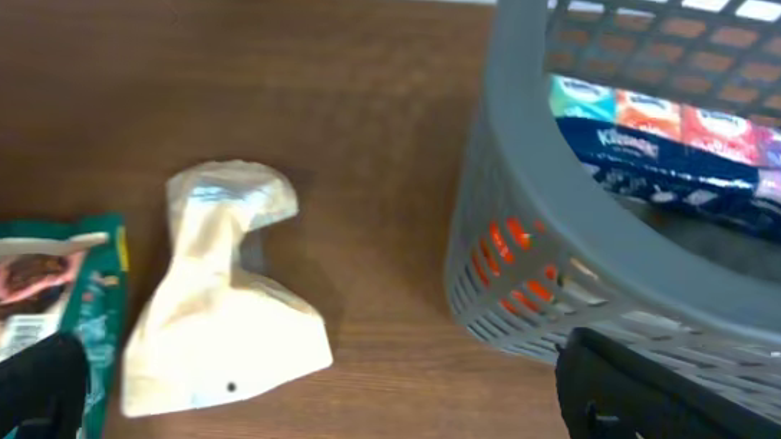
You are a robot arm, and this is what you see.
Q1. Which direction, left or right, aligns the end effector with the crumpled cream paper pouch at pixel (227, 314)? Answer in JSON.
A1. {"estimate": "left"}

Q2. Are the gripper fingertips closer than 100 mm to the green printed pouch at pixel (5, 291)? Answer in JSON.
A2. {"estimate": false}

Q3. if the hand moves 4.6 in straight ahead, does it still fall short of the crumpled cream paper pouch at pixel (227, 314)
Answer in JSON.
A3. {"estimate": true}

